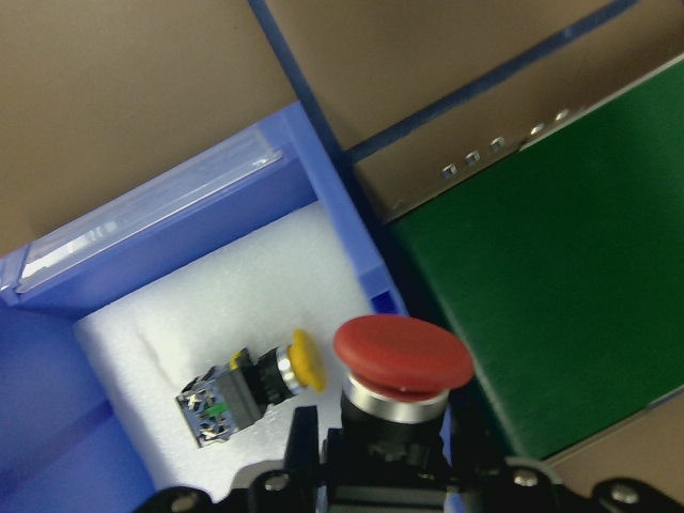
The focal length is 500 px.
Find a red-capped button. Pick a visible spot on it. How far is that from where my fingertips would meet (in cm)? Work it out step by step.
Where the fingertips would meet: at (383, 436), depth ≈ 16.0 cm
Red-capped button: at (392, 352), depth ≈ 14.3 cm
Ahead = object depth - fingertip depth = 14.3 - 16.0 = -1.7 cm
Right of the fingertips ≈ 0.1 cm
Down from the fingertips ≈ -3.0 cm
Total distance = √(ahead² + right² + down²) = √((-1.7)² + 0.1² + (-3.0)²) = 3.4 cm
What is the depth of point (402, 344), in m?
0.148
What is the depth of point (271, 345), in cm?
30.9
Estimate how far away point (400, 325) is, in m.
0.159
